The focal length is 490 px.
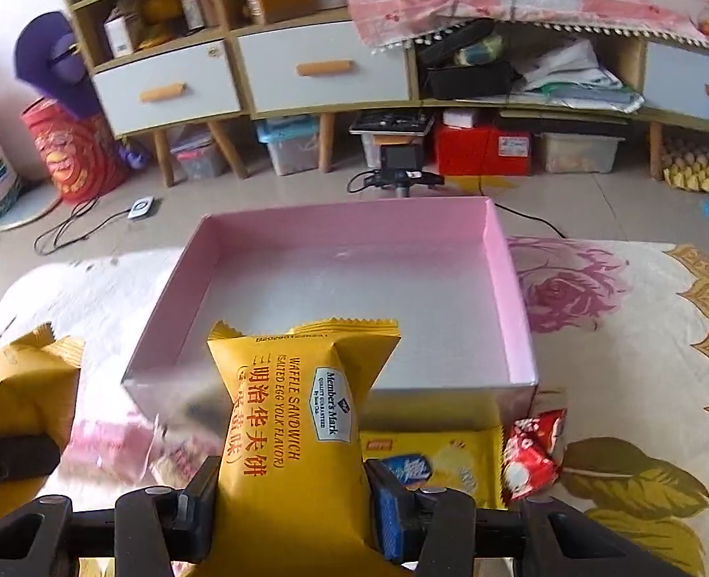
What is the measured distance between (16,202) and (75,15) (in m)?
0.847

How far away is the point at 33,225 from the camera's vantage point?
1.324m

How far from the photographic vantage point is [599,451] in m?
0.262

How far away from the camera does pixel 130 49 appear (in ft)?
3.381

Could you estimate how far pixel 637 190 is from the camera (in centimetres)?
107.7

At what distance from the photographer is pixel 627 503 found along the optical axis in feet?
0.763

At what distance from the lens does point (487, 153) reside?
1.118 meters

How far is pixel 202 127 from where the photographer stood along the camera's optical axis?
1.222 m

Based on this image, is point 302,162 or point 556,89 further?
point 302,162

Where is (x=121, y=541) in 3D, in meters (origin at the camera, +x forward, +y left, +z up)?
(0.066, 0.038, -0.041)

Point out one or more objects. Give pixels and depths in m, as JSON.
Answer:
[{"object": "small red-white snack", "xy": [531, 453], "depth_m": 0.234}, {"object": "pink box", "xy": [511, 282], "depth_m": 0.322}, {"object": "yellow biscuit pack", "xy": [432, 459], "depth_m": 0.250}]

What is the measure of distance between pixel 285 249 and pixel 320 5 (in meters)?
0.834

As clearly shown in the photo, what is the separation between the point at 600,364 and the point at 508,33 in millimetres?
898

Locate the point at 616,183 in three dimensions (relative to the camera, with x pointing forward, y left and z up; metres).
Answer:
(1.104, -0.675, 0.284)

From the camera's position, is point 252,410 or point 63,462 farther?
point 63,462

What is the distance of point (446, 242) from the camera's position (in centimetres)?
42.3

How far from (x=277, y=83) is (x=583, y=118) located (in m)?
0.717

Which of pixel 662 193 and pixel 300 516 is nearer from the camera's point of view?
pixel 300 516
